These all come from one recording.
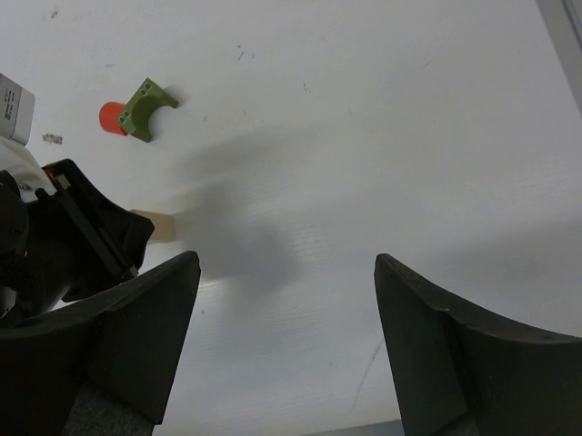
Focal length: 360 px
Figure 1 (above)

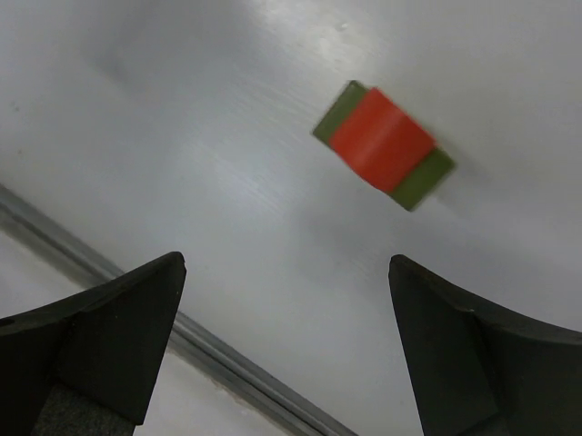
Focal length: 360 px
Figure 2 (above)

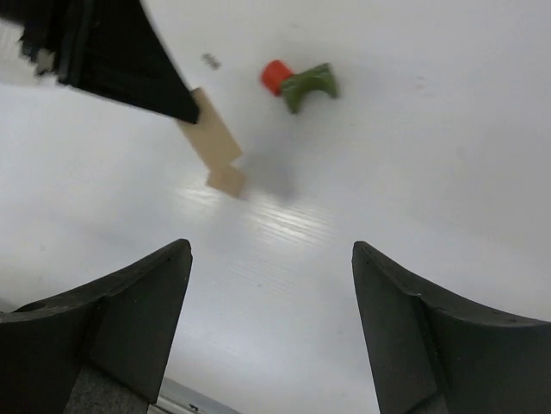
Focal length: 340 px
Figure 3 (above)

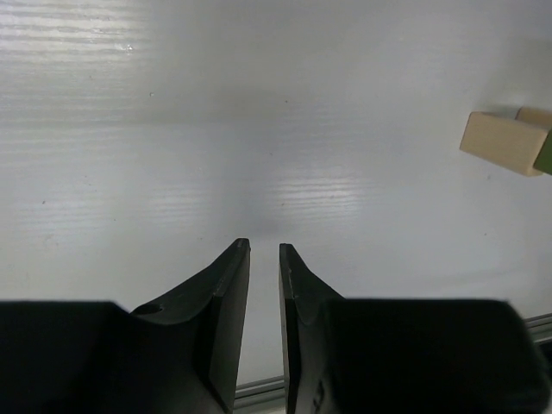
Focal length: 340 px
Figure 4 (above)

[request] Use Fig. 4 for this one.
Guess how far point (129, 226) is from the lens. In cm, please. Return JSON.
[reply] {"value_cm": 21.7}
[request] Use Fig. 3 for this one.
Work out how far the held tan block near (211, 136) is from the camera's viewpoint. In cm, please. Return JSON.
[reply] {"value_cm": 25.7}
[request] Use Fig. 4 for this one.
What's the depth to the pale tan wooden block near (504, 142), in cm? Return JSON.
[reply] {"value_cm": 22.8}
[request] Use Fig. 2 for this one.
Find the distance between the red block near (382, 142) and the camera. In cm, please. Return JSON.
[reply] {"value_cm": 14.2}
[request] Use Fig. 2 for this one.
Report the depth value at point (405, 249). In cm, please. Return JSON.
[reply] {"value_cm": 26.2}
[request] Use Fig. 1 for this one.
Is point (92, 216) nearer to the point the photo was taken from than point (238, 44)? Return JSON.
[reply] {"value": true}
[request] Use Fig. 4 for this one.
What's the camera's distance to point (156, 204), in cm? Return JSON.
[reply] {"value_cm": 21.6}
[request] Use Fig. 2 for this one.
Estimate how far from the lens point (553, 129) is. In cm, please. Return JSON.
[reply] {"value_cm": 21.5}
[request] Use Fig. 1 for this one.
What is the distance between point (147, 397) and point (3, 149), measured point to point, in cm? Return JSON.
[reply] {"value_cm": 17.8}
